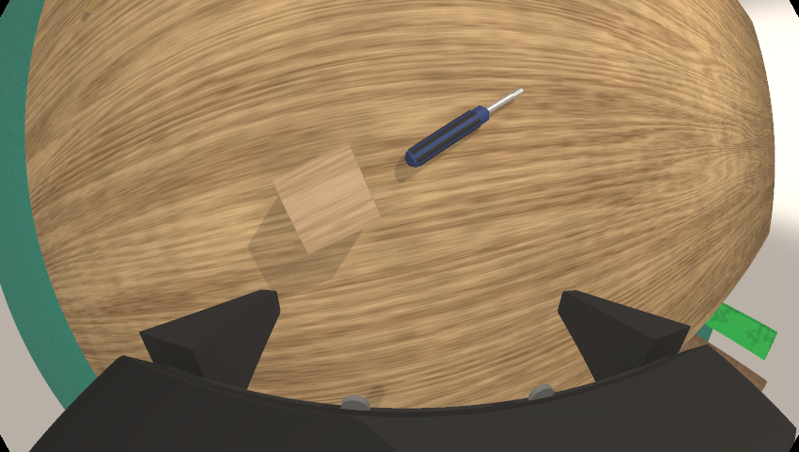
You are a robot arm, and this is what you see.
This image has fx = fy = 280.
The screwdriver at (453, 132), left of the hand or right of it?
right

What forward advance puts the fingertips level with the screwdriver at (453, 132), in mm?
roughly 85 mm

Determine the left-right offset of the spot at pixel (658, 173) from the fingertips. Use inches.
10.6 in right

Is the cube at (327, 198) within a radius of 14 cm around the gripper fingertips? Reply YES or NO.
YES

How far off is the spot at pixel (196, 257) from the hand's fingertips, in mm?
roughly 173 mm

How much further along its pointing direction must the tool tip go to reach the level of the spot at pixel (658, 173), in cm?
roughly 13.0 cm

